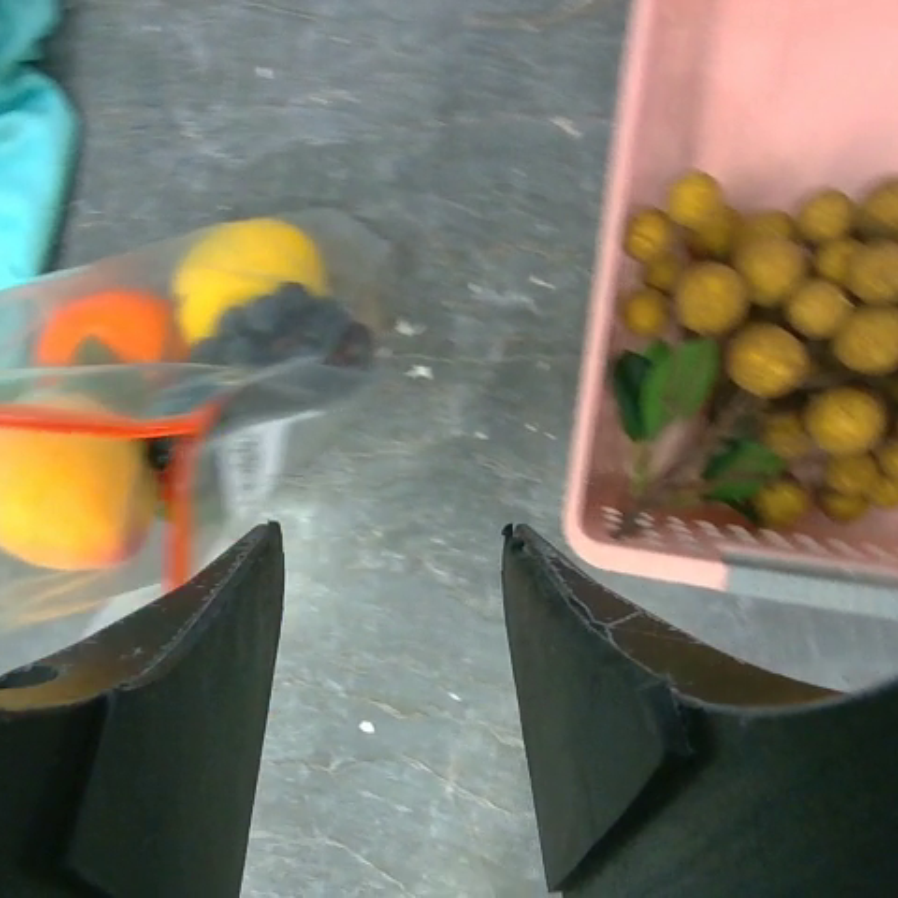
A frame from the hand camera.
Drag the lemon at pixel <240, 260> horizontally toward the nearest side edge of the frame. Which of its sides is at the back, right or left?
right
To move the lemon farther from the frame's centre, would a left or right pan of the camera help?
right
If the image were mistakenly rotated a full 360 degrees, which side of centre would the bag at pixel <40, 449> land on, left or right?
left
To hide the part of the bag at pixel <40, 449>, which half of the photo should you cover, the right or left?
left
